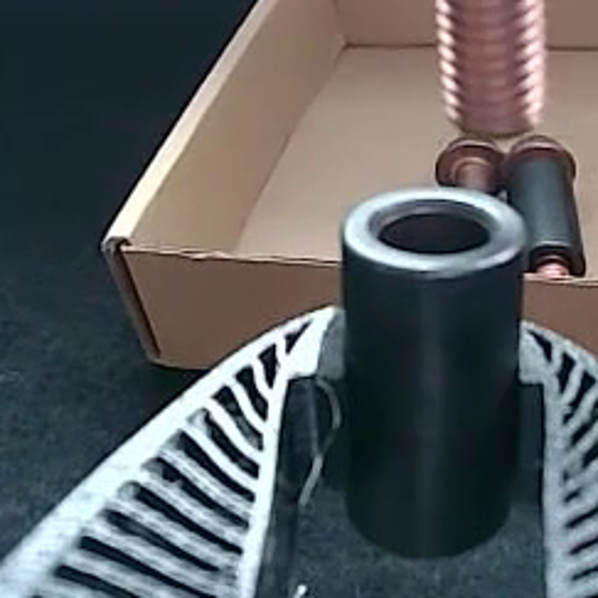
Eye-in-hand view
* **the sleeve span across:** 2 cm
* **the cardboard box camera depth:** 24 cm
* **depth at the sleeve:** 12 cm
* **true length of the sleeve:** 4 cm
